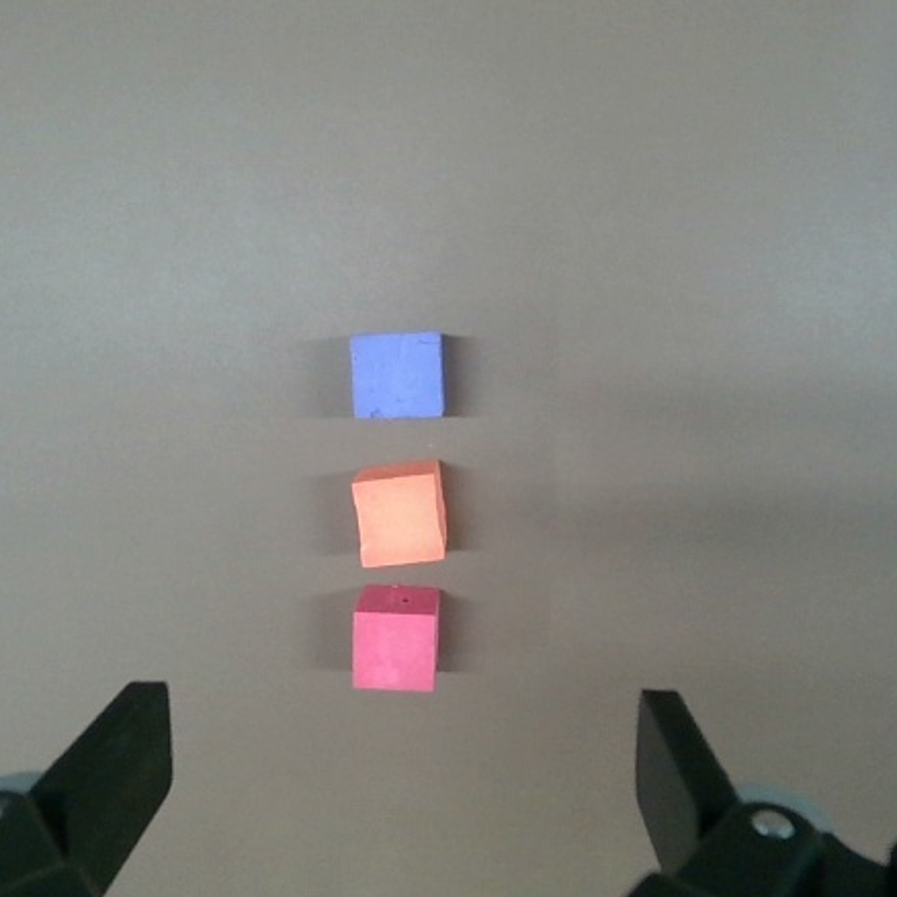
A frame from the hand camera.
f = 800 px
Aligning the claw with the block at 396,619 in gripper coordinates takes 3.3 cm to the left and 10.7 cm down.
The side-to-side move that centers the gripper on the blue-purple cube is 3.1 cm to the left.
